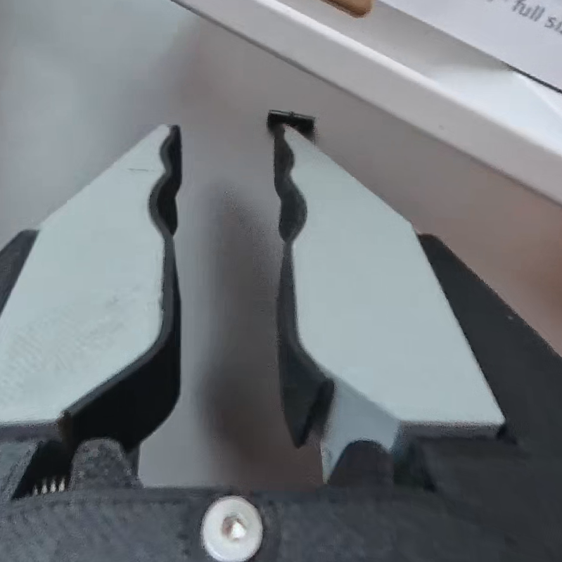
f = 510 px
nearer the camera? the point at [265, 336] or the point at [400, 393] The point at [400, 393] is closest.
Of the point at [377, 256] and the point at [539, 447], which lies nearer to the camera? the point at [539, 447]
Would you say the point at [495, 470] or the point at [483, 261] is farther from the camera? It would be the point at [483, 261].
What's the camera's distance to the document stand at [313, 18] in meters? The camera is 0.086m from the document stand at [313, 18].
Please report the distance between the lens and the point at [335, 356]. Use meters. Looks like 0.077m.
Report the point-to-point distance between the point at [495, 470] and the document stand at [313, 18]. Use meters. roughly 0.074m
